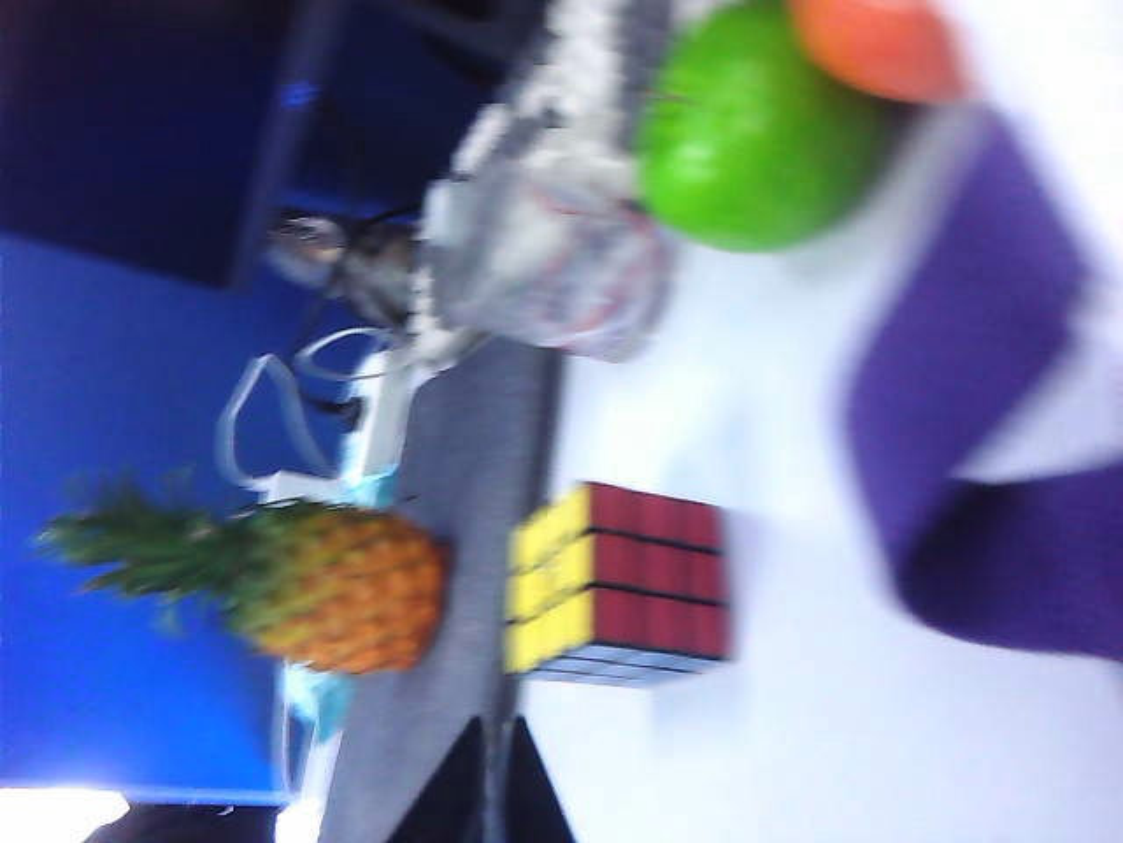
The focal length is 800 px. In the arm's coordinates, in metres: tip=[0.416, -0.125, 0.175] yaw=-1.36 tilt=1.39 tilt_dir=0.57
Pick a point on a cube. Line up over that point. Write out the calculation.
Cube: at (615, 582)
Where the gripper would land: right of the picture
Gap right in the picture ≈ -0.123 m
Gap up in the picture ≈ 0.087 m
Picture right, in the arm's axes = (cos(yaw), sin(yaw)) = (cos(-1.36), sin(-1.36)) = (0.209, -0.978)
Picture up, in the arm's axes = (-sin(yaw), cos(yaw)) = (0.978, 0.209)
Move = gap right * picture right + gap up * picture up = -0.123 * (0.209, -0.978) + 0.087 * (0.978, 0.209) = (0.059, 0.138) m
New position = tip + move = (0.416, -0.125) + (0.059, 0.138) = (0.475, 0.013) m
Distance to move = sqrt(0.059^2 + 0.138^2) = 0.150 m
Lined up before the move (within 0.02 m)? 0.150 >= 0.02, so no
